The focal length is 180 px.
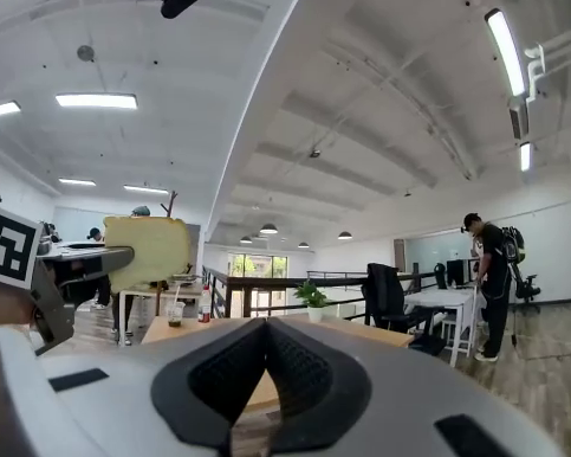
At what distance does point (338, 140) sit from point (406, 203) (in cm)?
387.2

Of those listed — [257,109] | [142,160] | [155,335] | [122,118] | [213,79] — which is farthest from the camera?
[142,160]

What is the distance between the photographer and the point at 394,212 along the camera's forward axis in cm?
606.3

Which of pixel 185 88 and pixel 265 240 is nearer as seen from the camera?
pixel 185 88

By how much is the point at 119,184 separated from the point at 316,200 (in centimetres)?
671.6

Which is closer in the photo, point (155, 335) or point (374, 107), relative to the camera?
point (155, 335)

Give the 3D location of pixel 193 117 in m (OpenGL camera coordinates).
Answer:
(-1.661, 2.072, -2.747)

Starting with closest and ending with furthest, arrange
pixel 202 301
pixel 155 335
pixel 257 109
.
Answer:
pixel 155 335, pixel 202 301, pixel 257 109

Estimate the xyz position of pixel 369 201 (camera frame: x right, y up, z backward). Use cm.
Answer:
(327.4, 103.2, -670.4)

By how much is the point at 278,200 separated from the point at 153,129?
14.357 ft

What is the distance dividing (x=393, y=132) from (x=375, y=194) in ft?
10.733

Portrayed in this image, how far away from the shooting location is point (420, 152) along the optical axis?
350.3cm

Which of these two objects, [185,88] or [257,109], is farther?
[185,88]

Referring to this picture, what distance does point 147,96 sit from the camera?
2075 millimetres

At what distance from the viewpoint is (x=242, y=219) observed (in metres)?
6.778

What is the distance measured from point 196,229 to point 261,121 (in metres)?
4.917

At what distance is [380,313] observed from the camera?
151.4 cm

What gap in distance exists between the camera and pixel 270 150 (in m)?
3.864

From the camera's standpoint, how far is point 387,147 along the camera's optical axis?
138.83 inches

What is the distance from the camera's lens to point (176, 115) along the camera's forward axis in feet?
8.602

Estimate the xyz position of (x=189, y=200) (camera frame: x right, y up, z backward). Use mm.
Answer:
(-3112, 927, -5310)

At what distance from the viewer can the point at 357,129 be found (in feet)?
10.211

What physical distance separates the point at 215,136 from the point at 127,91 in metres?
1.877
